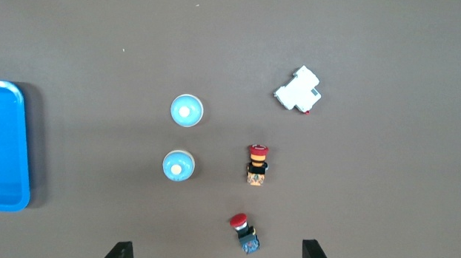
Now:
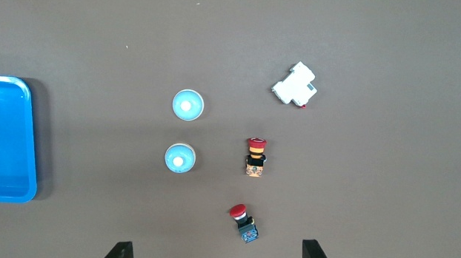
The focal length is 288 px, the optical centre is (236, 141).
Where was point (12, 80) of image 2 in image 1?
[4, 84]
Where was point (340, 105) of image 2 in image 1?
[345, 111]
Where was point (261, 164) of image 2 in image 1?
[263, 172]
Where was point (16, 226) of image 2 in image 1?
[9, 235]
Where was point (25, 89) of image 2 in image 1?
[18, 93]
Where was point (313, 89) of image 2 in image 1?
[318, 95]
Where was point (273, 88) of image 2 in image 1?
[276, 93]
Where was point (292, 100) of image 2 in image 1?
[295, 106]
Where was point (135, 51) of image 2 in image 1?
[132, 54]
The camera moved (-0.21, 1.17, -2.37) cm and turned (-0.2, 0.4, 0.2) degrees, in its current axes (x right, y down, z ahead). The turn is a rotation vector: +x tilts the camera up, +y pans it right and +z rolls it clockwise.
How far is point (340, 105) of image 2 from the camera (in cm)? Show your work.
Same point in image 1: (345, 111)
Lens distortion: small
Corrected for the turn = (345, 111) rotated by (0.2, -0.4, -0.2) degrees = (343, 110)
Parallax in y = 110 - 105 = 5 px, too small to triangulate
Depth ≈ 59.7 cm
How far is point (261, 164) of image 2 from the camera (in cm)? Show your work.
Same point in image 1: (263, 172)
Lens distortion: small
Corrected for the turn = (263, 172) rotated by (0.2, -0.4, -0.2) degrees = (261, 171)
Parallax in y = 171 - 164 = 7 px, too small to triangulate
Depth ≈ 59.3 cm
